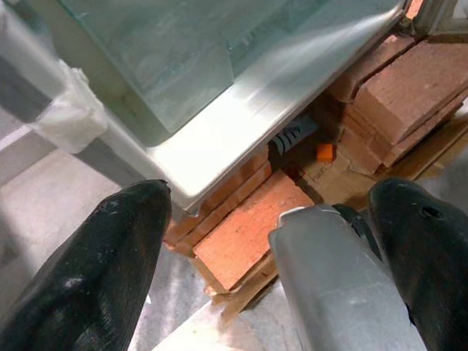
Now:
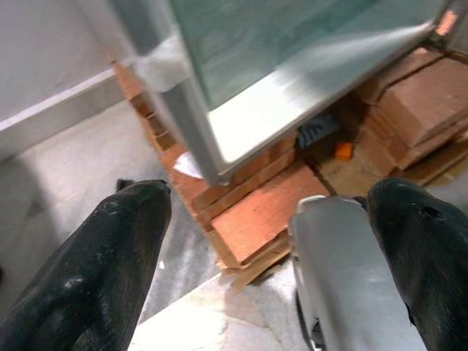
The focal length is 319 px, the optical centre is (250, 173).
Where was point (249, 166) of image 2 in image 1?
[222, 189]
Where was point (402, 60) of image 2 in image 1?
[372, 52]
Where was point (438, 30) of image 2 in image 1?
[407, 14]
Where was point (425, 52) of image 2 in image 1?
[396, 39]
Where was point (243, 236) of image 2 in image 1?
[228, 261]
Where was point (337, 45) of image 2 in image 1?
[300, 46]
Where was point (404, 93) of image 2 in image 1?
[378, 89]
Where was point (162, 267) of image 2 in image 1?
[149, 302]
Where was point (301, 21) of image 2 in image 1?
[254, 26]
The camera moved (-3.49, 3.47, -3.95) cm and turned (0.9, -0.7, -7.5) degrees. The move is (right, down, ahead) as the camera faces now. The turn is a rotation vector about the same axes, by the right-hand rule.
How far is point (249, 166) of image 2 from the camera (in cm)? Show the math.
Same point in image 1: (222, 189)
Lens distortion: small
With the camera's turn undone = (222, 189) rotated by (-0.9, 0.7, 7.5) degrees = (224, 190)
Disparity in x = 224 - 249 = -25 px
Pixels from centre = 224 - 250 = -26 px
Depth = (focal length * move right - pixels from centre * move ahead) / disparity = (319 * (-3.49) - (-26) * (-3.95)) / (-25) = (-1113.31 - 102.7) / (-25) = -1216.01 / (-25) = 48.6 cm
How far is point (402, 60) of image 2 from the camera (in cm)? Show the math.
Same point in image 1: (372, 52)
Lens distortion: small
With the camera's turn undone = (372, 52) rotated by (-0.9, 0.7, 7.5) degrees = (390, 74)
Disparity in y = 74 - 60 = 14 px
Pixels from centre = 74 - 173 = -99 px
Depth = (focal length * move down - pixels from centre * move ahead) / disparity = (319 * 3.47 - (-99) * (-3.95)) / 14 = (1106.93 - 391.05) / 14 = 715.88 / 14 = 51.1 cm
